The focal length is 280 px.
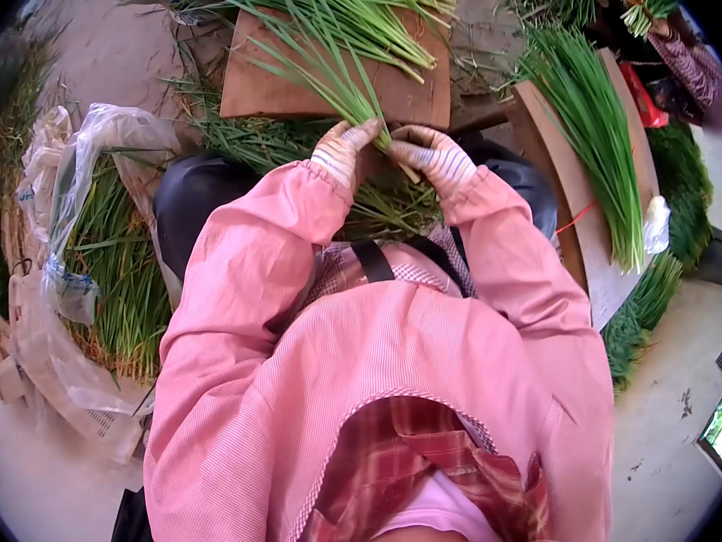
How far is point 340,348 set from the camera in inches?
8.26

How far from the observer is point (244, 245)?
256 millimetres

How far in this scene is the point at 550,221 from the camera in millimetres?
345

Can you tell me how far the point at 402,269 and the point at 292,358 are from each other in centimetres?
19.1

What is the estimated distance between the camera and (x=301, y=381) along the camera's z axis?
0.18 meters

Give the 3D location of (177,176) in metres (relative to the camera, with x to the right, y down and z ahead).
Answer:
(-0.212, -0.112, 0.256)

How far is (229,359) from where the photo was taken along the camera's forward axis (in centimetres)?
20.9

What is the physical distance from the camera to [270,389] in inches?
5.72

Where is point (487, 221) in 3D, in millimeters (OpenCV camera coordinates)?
(139, -54, 277)

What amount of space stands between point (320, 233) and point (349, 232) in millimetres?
253

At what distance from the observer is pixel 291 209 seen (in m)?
0.27

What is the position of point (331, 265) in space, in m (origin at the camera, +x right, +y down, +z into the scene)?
(-0.043, -0.009, 0.409)

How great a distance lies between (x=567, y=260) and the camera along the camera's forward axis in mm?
494

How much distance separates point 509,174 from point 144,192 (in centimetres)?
62.2

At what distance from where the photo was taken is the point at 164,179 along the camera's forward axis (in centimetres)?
26.3
